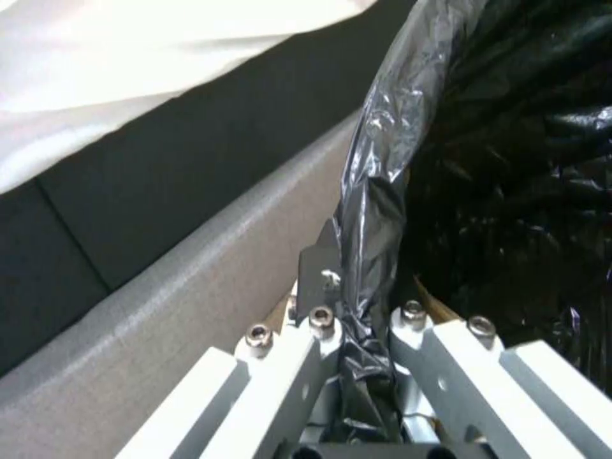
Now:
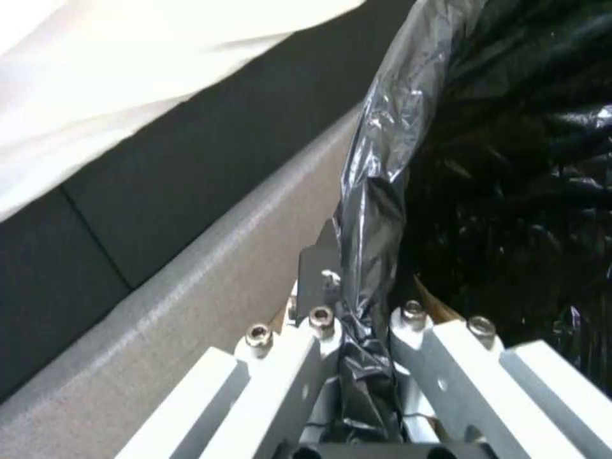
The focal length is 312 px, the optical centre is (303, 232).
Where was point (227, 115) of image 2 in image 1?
[220, 115]
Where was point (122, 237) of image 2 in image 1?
[102, 236]
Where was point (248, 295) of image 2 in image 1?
[234, 301]
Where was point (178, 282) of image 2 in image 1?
[161, 287]
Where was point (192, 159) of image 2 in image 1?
[181, 158]
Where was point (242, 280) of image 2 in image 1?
[229, 286]
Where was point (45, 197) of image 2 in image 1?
[16, 190]
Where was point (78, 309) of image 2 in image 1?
[50, 311]
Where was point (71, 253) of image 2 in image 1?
[44, 251]
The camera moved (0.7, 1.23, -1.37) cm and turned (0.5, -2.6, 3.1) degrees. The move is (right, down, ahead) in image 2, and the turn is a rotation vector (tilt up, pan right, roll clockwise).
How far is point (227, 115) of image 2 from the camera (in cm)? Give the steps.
Same point in image 1: (220, 115)
Lens distortion: small, but non-square pixels can throw off triangulation
Depth by eye ≈ 36.5 cm
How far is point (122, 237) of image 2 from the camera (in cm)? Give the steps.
Same point in image 1: (102, 236)
Lens distortion: small
Corrected for the turn = (102, 236) rotated by (-0.5, 2.6, -3.1) degrees = (122, 249)
Disparity in y = 249 − 237 = 12 px
Pixels from centre = 249 − 232 = 17 px
Depth = (focal length × move down − pixels from centre × move ahead) ÷ disparity = (312 × 1.23 − 17 × (-1.37)) ÷ 12 = (383.76 − (-23.29)) ÷ 12 = 407.05 ÷ 12 = 33.9 cm
